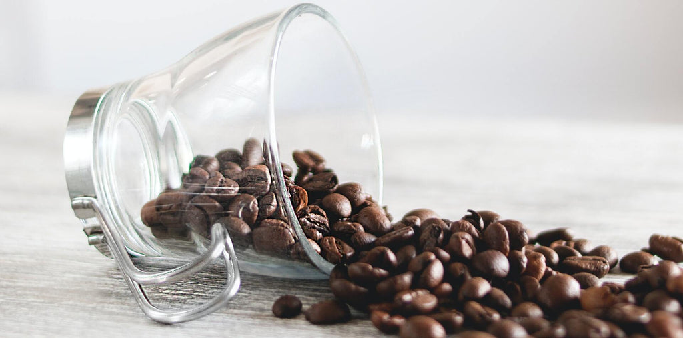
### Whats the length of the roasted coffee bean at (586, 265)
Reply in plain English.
I make the roasted coffee bean at (586, 265) about 1.2 cm.

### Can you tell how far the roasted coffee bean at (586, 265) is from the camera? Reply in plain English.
About 25.7 cm from the camera.

